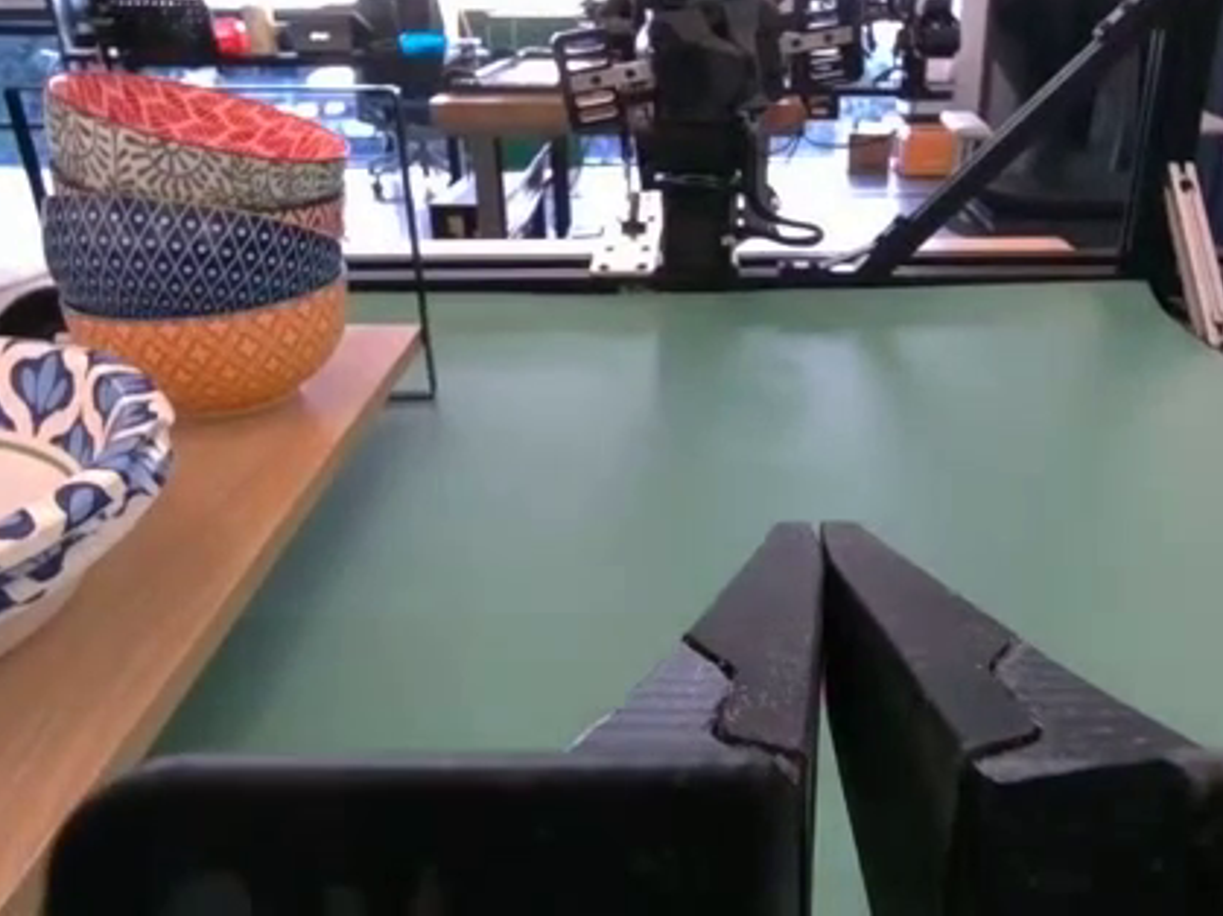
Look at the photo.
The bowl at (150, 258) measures 46 millimetres across.
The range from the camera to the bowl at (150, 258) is 390 millimetres.
